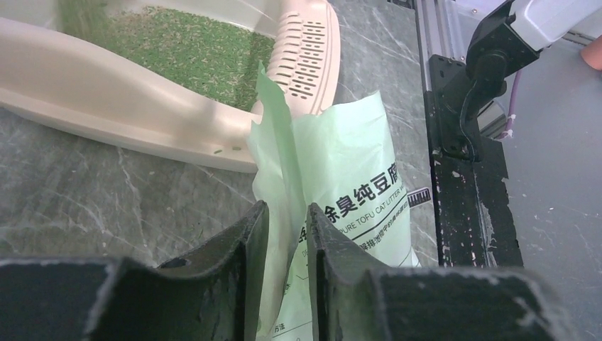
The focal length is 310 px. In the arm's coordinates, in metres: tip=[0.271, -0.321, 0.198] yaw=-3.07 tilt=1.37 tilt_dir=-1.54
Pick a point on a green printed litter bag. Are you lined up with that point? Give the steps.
Green printed litter bag: pixel (348, 175)
Where the gripper would land if it went straight down: (255, 272)
Error right in the image ≈ 0.041 m
Error up in the image ≈ 0.033 m
Image right, in the arm's axes = (cos(yaw), sin(yaw)) = (cos(-3.07), sin(-3.07)) = (-0.997, -0.072)
Image up, in the arm's axes = (-sin(yaw), cos(yaw)) = (0.072, -0.997)
Move = error right * image right + error up * image up = 0.041 * (-0.997, -0.072) + 0.033 * (0.072, -0.997) = (-0.039, -0.036) m
Target = tip + move = (0.271, -0.321) + (-0.039, -0.036) = (0.232, -0.357) m
Distance to move = sqrt((-0.039)^2 + (-0.036)^2) = 0.053 m
Lined up (within 0.02 m)? 0.053 >= 0.02, so no
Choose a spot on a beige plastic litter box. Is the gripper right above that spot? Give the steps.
Beige plastic litter box: pixel (74, 87)
Where the gripper would land if it went straight down: (255, 272)
Error right in the image ≈ -0.160 m
Error up in the image ≈ 0.112 m
Image right, in the arm's axes = (cos(yaw), sin(yaw)) = (cos(-3.07), sin(-3.07)) = (-0.997, -0.072)
Image up, in the arm's axes = (-sin(yaw), cos(yaw)) = (0.072, -0.997)
Move = error right * image right + error up * image up = -0.160 * (-0.997, -0.072) + 0.112 * (0.072, -0.997) = (0.168, -0.100) m
Target = tip + move = (0.271, -0.321) + (0.168, -0.100) = (0.439, -0.421) m
Distance to move = sqrt(0.168^2 + (-0.100)^2) = 0.196 m
Lined up (within 0.02 m)? 0.196 >= 0.02, so no
